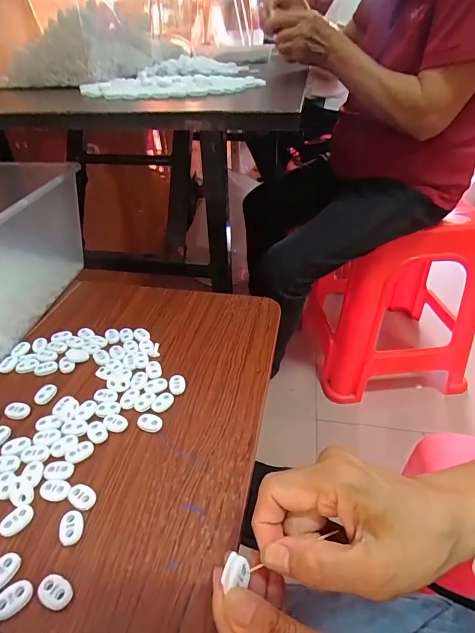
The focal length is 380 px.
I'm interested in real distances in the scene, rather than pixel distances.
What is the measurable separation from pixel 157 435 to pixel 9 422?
13.8 cm

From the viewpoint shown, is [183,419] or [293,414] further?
[293,414]

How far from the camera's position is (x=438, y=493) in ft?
0.76

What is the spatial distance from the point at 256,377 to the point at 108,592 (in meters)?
0.21

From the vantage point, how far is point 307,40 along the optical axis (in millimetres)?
663

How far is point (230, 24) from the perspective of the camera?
2.19m

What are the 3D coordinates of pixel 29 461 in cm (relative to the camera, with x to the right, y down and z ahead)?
(-17.0, 11.8, 31.0)

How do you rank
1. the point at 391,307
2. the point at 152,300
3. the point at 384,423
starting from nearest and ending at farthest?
the point at 152,300 → the point at 384,423 → the point at 391,307

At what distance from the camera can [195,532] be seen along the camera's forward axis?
26.8 cm

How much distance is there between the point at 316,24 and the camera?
650 millimetres

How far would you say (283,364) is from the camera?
1.14 m

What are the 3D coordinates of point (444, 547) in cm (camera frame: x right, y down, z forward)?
(11.2, 12.5, 20.6)

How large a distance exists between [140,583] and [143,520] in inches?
1.62

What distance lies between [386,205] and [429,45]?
246mm

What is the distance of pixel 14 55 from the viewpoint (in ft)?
1.96

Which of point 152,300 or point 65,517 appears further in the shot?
point 152,300

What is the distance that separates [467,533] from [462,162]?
74.4cm

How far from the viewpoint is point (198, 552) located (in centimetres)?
25.7

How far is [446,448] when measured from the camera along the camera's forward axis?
13.91 inches

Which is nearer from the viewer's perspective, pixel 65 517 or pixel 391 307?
pixel 65 517

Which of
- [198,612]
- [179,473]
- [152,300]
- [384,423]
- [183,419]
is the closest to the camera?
[198,612]

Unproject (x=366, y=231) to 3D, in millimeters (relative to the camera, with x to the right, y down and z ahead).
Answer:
(241, -159, 711)

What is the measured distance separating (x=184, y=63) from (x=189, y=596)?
2.855 ft
